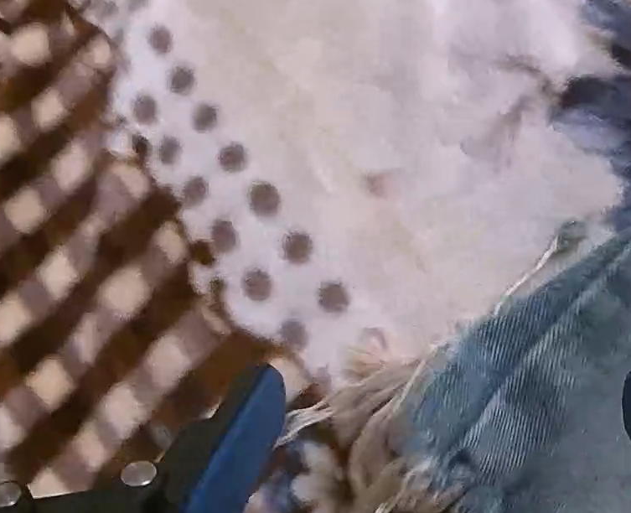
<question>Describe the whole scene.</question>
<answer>Several fabrics lie close together: a brown and cream checked cloth on the left, a whitish cloth with grey dots in the middle, and faded blue denim with a frayed edge at the lower right. Some darker blue material shows at the upper right. A black and blue gripper finger reaches in from the bottom.</answer>
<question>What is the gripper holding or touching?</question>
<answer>It doesn't clearly hold anything, though its blue tip is close to the fabrics and may be touching them.</answer>
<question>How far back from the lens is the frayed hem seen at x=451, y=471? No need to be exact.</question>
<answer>Roughly 6 inches.</answer>
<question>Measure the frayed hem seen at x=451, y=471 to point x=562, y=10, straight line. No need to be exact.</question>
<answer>Roughly 7 inches.</answer>
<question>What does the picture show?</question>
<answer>A close-up of a gripper finger near a pile of fabrics, including checked cloth, dotted whitish cloth and frayed blue denim.</answer>
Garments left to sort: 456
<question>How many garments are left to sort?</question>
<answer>There are 456 garments left to sort.</answer>
